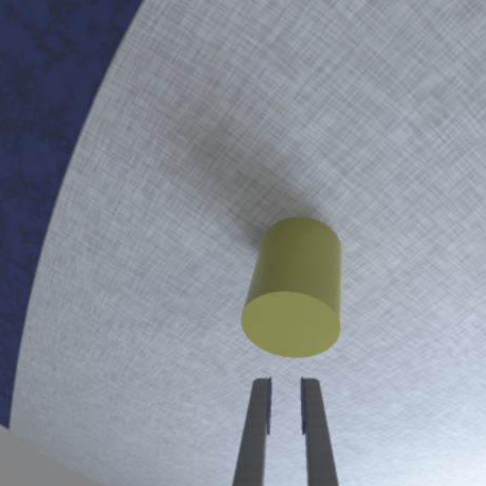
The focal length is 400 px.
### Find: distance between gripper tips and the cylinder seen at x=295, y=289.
Roughly 6.0 centimetres.

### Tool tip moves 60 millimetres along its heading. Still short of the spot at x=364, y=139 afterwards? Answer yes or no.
Yes.

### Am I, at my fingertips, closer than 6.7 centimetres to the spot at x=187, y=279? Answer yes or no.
No.

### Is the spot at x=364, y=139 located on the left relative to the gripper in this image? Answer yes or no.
No.

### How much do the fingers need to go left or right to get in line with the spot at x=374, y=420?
It's 9.0 centimetres to the right.

